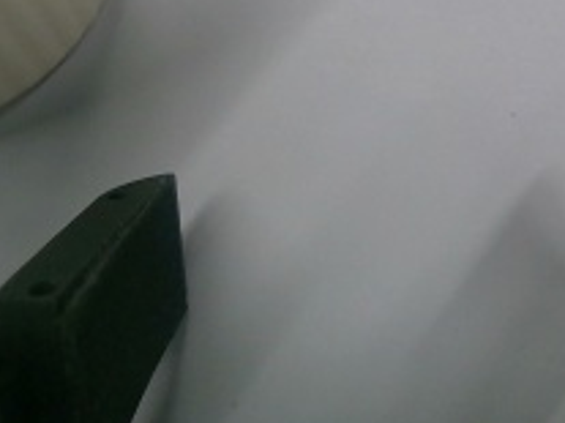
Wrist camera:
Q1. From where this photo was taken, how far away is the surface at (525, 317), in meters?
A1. The distance between the lens and the surface at (525, 317) is 0.106 meters.

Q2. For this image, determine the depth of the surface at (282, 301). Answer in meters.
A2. Along the camera's viewing axis, the surface at (282, 301) is 0.109 meters out.

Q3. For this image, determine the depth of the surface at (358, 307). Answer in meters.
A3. From where the picture was taken, the surface at (358, 307) is about 0.108 meters away.

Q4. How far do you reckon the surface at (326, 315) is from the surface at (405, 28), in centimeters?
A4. The real-world distance between the surface at (326, 315) and the surface at (405, 28) is approximately 6.3 centimeters.

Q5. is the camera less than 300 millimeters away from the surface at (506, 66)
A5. Yes.

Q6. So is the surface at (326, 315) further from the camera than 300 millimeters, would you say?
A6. No.

